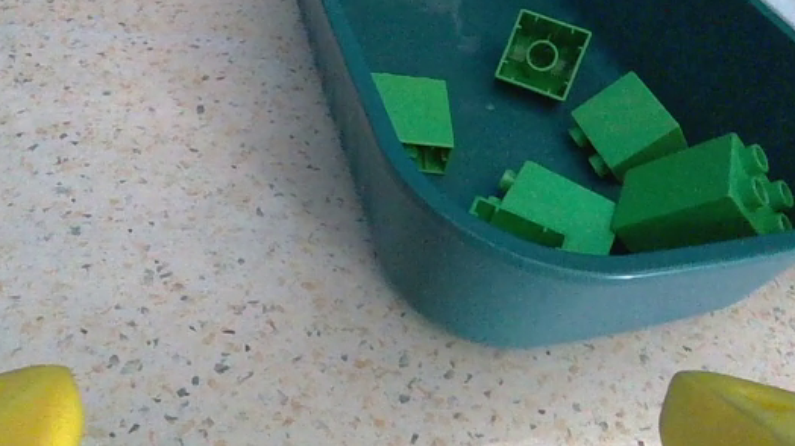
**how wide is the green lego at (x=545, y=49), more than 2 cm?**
Yes

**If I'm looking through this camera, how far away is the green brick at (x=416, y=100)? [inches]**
Maybe 9.0 in.

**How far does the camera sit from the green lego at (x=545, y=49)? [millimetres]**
Maybe 258 mm.

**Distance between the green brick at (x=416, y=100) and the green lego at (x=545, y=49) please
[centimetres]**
Best guess: 7.2 cm.

